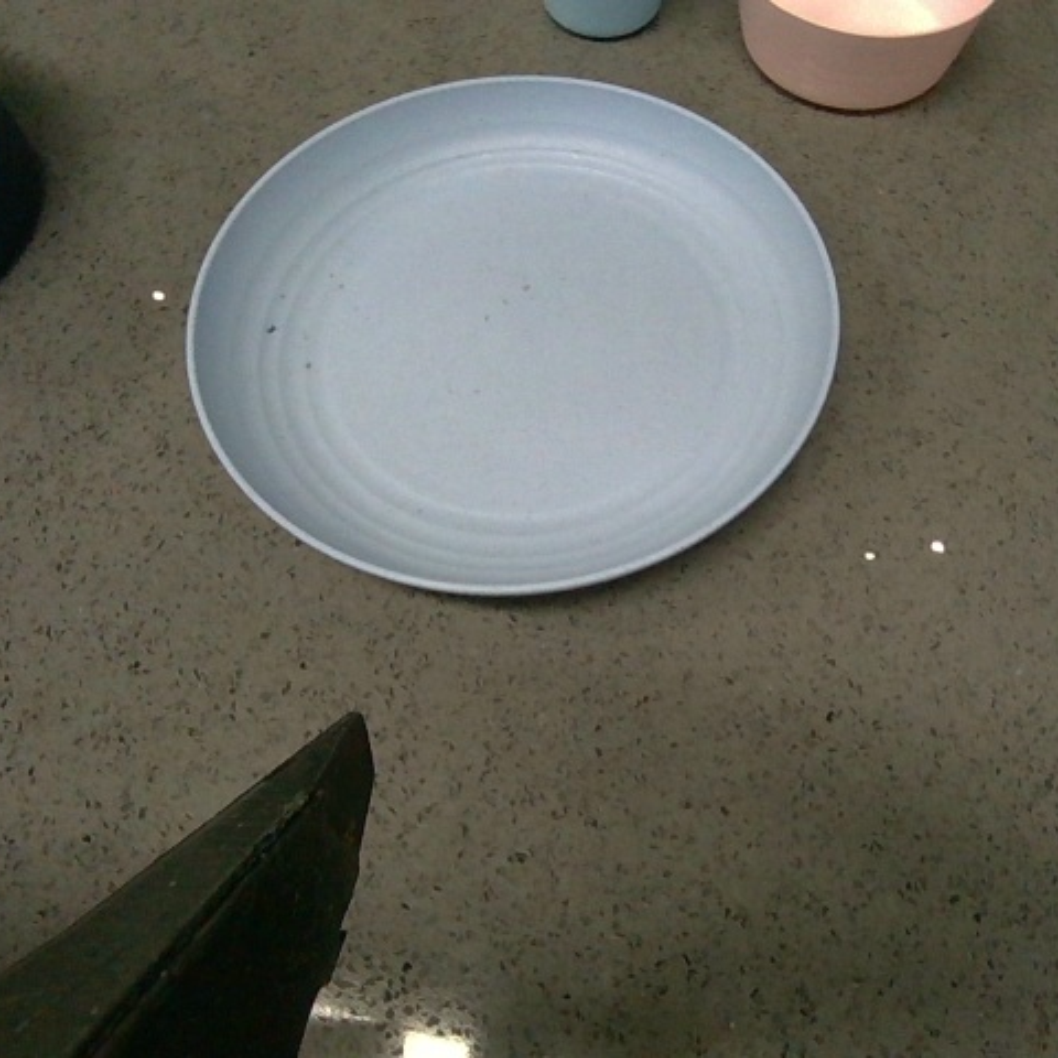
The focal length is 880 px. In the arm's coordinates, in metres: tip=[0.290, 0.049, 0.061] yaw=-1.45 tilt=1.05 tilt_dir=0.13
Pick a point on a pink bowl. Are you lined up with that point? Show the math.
Pink bowl: at (840, 54)
Spot straight below the gripper: (663, 918)
Error right in the picture ≈ 0.070 m
Error up in the picture ≈ 0.325 m
Picture right, in the arm's axes = (cos(yaw), sin(yaw)) = (cos(-1.45), sin(-1.45)) = (0.121, -0.993)
Picture up, in the arm's axes = (-sin(yaw), cos(yaw)) = (0.993, 0.121)
Move = error right · picture right + error up · picture up = 0.070 · (0.121, -0.993) + 0.325 · (0.993, 0.121) = (0.331, -0.030) m
Target = tip + move = (0.290, 0.049) + (0.331, -0.030) = (0.621, 0.019) m
Length of the move = √(0.331² + (-0.030)²) = 0.332 m
Lined up (within 0.02 m)? 0.332 ≥ 0.02, so no
